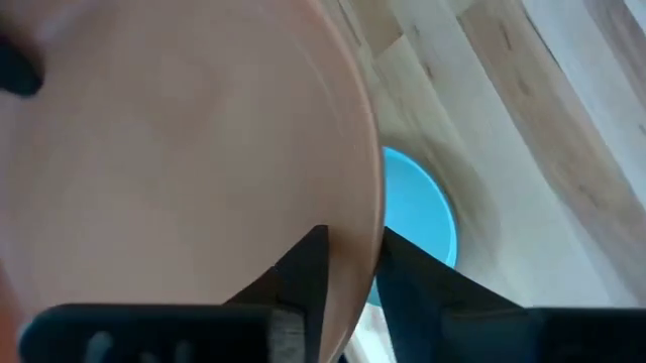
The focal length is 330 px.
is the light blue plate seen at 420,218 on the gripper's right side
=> yes
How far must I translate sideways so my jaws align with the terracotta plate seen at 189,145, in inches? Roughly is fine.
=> 3 inches left to line up with the terracotta plate seen at 189,145.
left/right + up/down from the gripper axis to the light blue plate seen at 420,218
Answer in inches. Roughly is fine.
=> To center the light blue plate seen at 420,218 on the tool axis, the gripper moves 3 inches right and 4 inches down.
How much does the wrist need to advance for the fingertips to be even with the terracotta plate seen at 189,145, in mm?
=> Close to 42 millimetres.
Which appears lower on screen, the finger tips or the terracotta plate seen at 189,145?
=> In the photo, the finger tips appear lower than the terracotta plate seen at 189,145.
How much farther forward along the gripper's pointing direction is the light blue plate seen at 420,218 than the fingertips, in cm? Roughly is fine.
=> I'd say 21 centimetres.
